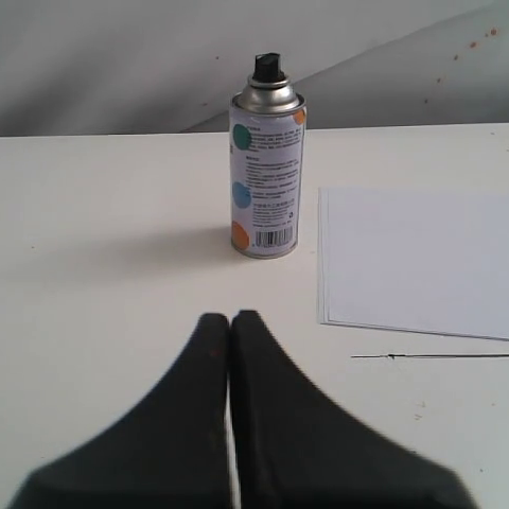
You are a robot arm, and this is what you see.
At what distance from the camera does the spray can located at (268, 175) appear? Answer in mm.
408 mm

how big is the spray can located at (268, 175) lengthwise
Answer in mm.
169 mm

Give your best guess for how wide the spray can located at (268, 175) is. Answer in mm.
57 mm

